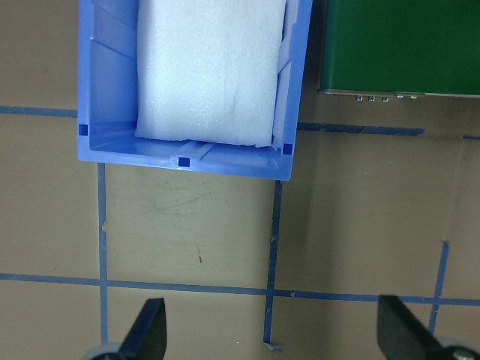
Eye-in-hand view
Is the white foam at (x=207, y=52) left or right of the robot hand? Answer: Should be left.
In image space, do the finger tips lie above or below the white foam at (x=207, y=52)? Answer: The finger tips appear below the white foam at (x=207, y=52) in the image.
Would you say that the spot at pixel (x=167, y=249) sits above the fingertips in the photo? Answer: Yes.
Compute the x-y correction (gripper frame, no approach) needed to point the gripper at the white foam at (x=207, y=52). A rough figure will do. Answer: You'd move 5 centimeters to the left and 18 centimeters up.
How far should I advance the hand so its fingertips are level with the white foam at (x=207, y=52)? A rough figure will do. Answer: That'd be 26 centimeters.
